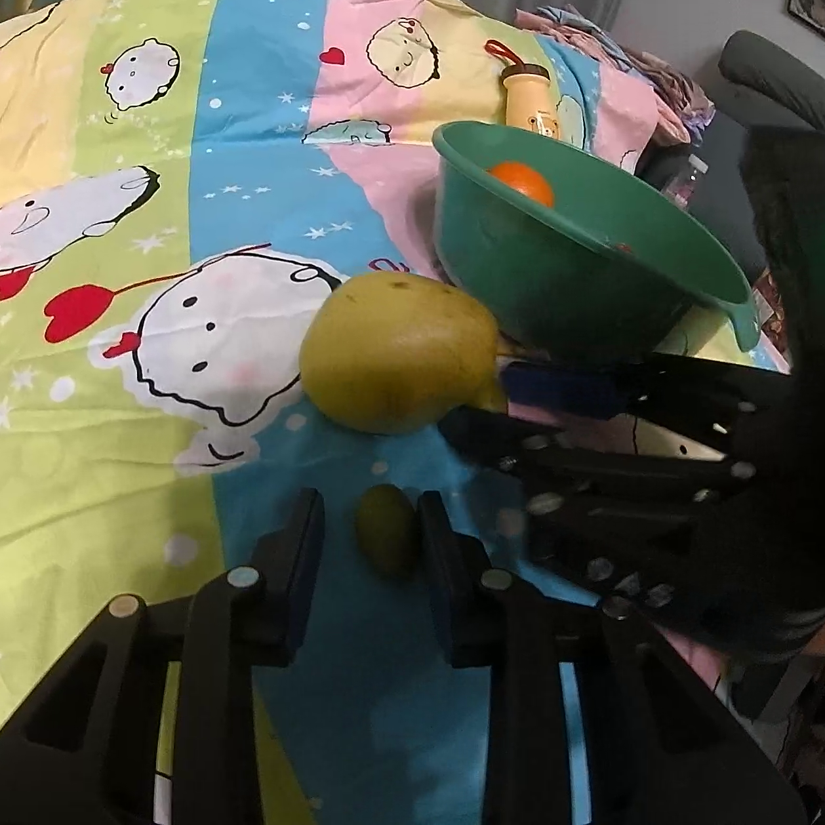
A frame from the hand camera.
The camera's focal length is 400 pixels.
To grasp the yellow fruit near column 397, row 349, the gripper must open about 6.2 cm.
Depth comparison of the green bowl near column 590, row 279 and the orange near column 517, row 175: the farther is the orange.
